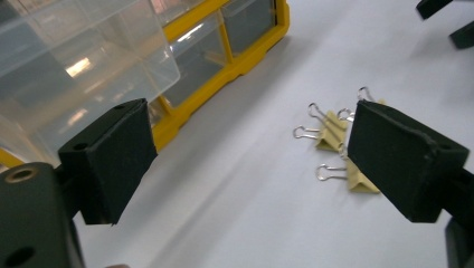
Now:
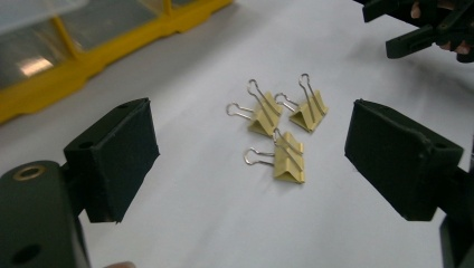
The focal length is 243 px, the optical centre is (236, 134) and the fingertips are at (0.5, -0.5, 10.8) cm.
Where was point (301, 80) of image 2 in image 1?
[360, 94]
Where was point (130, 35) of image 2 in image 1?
[205, 87]
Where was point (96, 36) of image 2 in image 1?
[181, 94]
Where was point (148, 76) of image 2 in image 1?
[222, 117]
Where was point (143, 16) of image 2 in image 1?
[213, 69]
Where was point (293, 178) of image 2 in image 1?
[368, 188]
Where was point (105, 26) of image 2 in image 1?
[186, 84]
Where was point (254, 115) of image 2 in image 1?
[320, 134]
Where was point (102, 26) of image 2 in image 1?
[184, 85]
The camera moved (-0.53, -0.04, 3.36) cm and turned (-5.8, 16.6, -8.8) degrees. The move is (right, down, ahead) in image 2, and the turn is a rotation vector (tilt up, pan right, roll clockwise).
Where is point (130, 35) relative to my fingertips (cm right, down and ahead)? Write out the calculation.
Same point in image 1: (205, 87)
Lens distortion: small, but the parallax is too slight for a reliable depth
Estimated depth ~ 26.7 cm
Right of the camera ~ -11.8 cm
Down from the camera ~ -11.0 cm
Offset = (right, down, depth) - fingertips = (-11.8, -11.0, 26.7) - (0.5, -0.5, 10.8) = (-12.3, -10.5, 15.9) cm
Would the fingertips close on that exact spot? no
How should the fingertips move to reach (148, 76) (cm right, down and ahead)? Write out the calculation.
Same point in image 1: (222, 117)
Lens distortion: small
With the camera's turn undone = (222, 117) rotated by (5.8, -16.6, 8.8) degrees = (153, 82)
Disparity in y = 82 - 76 = 6 px, too small to triangulate
Estimated depth ~ 26.9 cm
Right of the camera ~ -9.9 cm
Down from the camera ~ -6.4 cm
Offset = (right, down, depth) - fingertips = (-9.9, -6.4, 26.9) - (0.5, -0.5, 10.8) = (-10.4, -5.9, 16.1) cm
Would the fingertips close on that exact spot? no
